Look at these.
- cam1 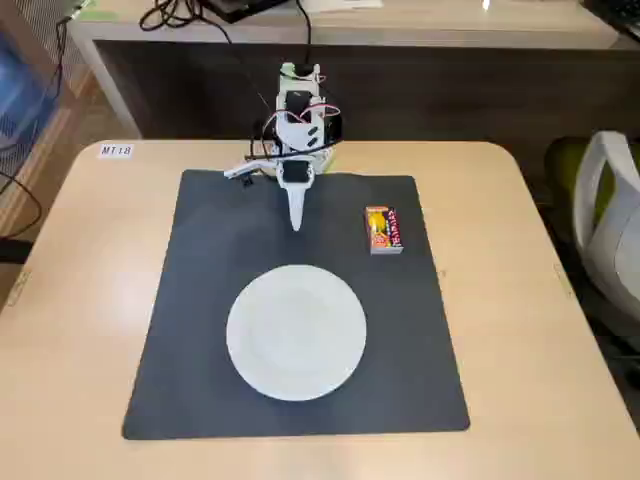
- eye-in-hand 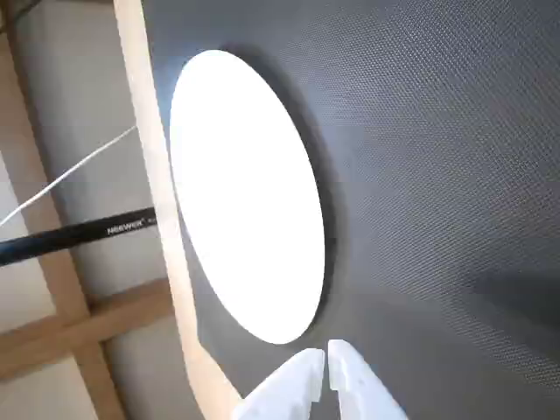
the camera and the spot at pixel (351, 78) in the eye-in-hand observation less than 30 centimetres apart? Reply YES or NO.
YES.

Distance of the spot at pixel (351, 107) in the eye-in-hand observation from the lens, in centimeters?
15.6 centimetres.

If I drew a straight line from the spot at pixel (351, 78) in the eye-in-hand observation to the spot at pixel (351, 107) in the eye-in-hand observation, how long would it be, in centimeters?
1.0 centimetres.

